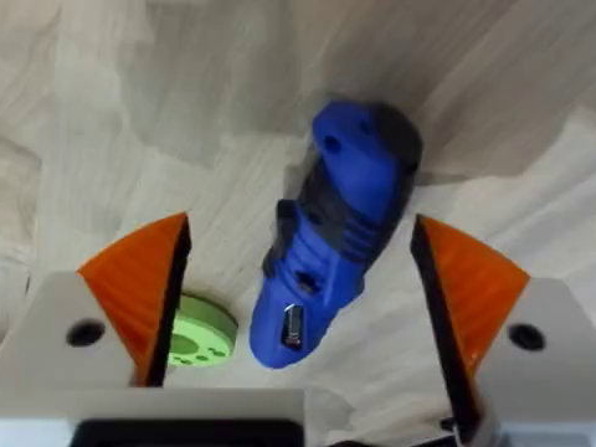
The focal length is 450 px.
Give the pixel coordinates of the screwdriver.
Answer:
(337, 236)

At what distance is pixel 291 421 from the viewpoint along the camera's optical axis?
9.6 cm

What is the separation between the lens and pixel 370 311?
11.74 inches

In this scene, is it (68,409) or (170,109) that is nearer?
(68,409)

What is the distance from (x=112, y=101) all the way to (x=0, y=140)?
2.58 inches

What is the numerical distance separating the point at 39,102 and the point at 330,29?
12.4 centimetres

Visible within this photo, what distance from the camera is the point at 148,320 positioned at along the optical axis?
0.125 m

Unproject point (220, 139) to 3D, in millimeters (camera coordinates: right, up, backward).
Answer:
(-33, 36, -192)

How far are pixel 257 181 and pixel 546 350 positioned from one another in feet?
0.451

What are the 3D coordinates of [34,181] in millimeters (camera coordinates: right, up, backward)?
(-131, 21, -226)

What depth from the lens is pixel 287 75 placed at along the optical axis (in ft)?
0.537

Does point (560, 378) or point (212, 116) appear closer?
point (560, 378)

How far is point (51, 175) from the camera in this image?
22.1cm

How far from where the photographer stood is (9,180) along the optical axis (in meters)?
0.227

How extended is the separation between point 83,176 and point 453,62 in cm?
17.3

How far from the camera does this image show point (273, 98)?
6.78 inches

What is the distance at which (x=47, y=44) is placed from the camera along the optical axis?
0.163m

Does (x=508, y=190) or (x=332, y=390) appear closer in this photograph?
(x=508, y=190)
